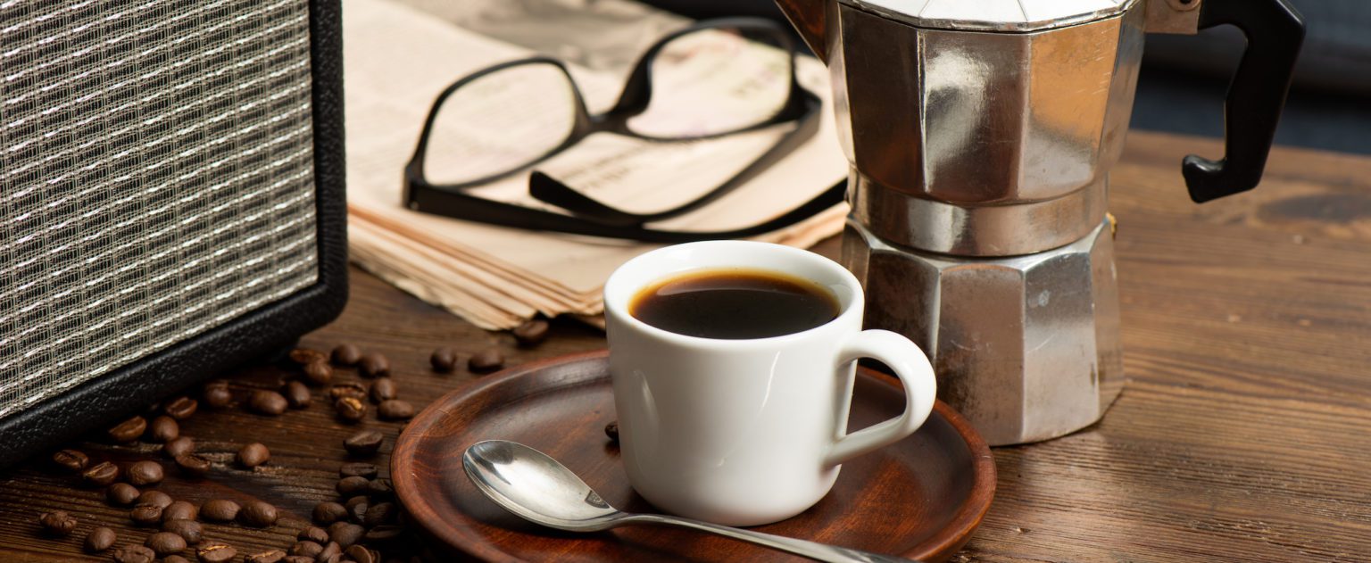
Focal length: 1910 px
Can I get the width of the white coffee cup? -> 75 mm
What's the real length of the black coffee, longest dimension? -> 51 mm
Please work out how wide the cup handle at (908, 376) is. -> 24 mm
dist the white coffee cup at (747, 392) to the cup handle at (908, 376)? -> 38 mm
